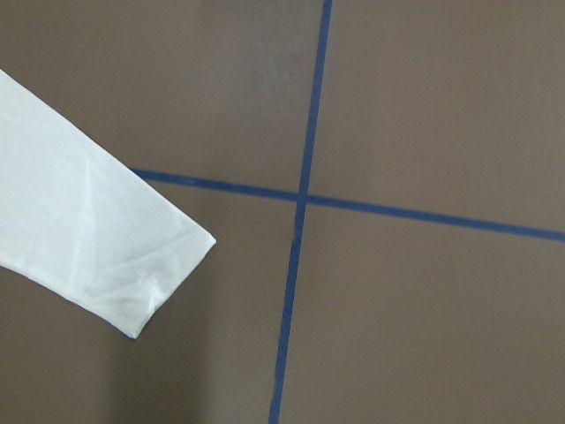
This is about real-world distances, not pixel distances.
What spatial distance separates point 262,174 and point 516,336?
0.318 m

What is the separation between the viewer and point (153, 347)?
1.308 feet

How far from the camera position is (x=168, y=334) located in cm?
40.2

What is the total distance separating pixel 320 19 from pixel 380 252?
27.1 centimetres

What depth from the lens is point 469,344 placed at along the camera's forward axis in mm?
423

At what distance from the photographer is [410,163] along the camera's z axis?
1.473ft

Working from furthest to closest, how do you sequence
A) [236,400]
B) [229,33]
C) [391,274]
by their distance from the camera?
[229,33], [391,274], [236,400]

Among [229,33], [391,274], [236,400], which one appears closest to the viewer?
[236,400]

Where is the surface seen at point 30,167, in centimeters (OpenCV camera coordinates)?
(-25.8, -4.4, 41.5)

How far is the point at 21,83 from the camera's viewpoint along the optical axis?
43.0 cm

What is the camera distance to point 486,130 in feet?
1.516

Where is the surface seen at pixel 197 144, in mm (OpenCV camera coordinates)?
(-92, -70, 434)

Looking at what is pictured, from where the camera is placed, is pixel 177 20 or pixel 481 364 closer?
pixel 481 364

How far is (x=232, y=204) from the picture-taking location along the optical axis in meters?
0.427

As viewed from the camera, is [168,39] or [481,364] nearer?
[481,364]

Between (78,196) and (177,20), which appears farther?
(177,20)

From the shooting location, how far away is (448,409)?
0.412 meters

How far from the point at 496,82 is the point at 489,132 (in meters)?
0.062

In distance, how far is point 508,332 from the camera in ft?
1.407

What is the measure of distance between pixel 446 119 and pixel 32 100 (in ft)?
1.471

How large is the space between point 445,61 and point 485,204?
0.560 feet

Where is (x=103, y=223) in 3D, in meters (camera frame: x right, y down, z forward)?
(-0.182, 0.013, 0.412)

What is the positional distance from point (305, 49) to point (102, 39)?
22.3 centimetres
